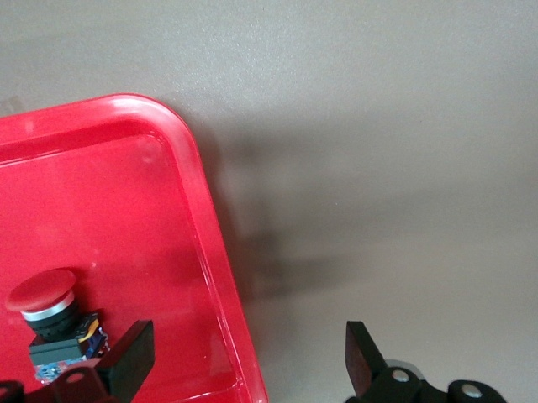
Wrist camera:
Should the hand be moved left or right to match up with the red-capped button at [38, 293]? left
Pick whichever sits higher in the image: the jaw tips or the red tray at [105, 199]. the red tray at [105, 199]
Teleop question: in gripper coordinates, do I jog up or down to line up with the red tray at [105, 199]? up
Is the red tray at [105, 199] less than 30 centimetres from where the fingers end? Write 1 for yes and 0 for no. 1
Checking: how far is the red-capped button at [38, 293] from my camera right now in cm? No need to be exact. 20
